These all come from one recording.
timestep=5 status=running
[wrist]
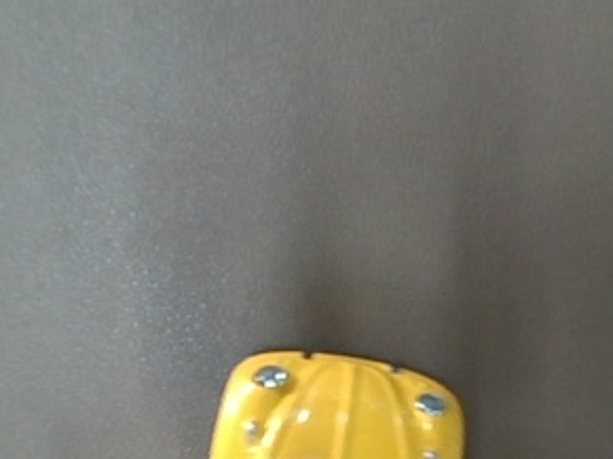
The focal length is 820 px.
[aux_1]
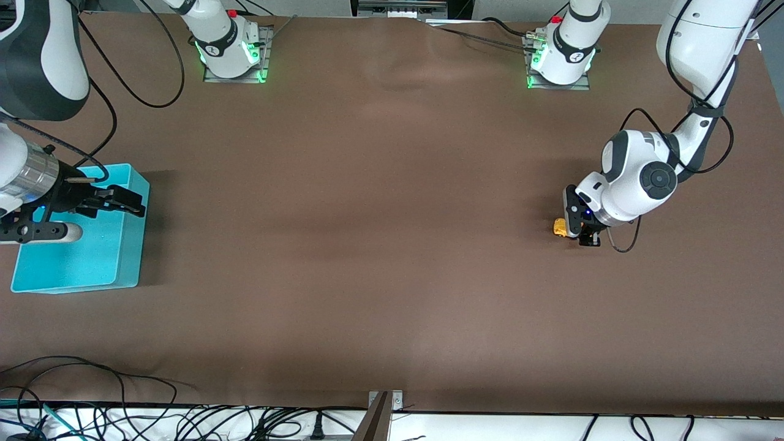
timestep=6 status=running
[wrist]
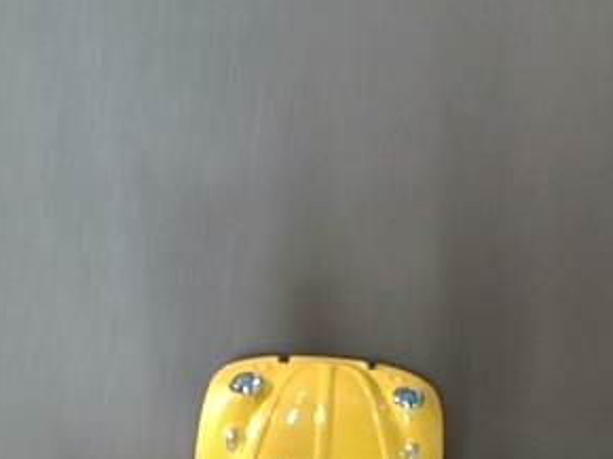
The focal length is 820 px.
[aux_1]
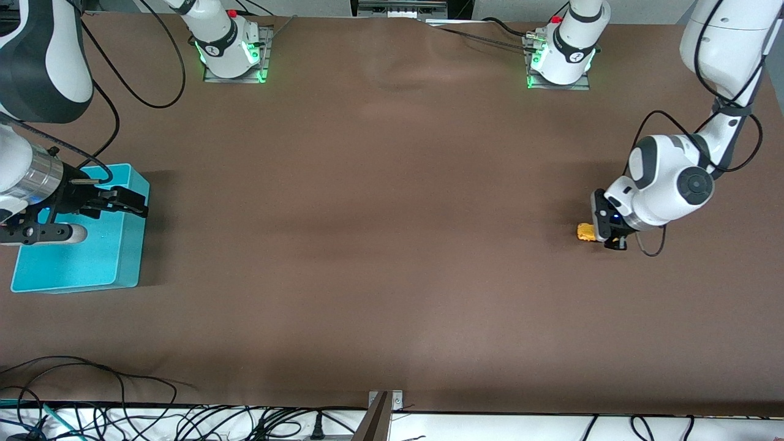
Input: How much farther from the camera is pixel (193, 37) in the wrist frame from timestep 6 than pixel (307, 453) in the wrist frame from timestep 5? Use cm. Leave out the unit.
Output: 2.3
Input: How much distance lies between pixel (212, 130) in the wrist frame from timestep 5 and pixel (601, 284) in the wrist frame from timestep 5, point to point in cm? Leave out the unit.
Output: 8.5
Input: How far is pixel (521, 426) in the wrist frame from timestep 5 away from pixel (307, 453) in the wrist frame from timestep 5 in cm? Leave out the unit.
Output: 5.0
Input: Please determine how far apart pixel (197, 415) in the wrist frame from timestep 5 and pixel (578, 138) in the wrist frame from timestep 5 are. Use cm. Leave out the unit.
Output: 9.6
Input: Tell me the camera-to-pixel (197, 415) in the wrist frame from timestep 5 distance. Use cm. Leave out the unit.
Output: 16.7
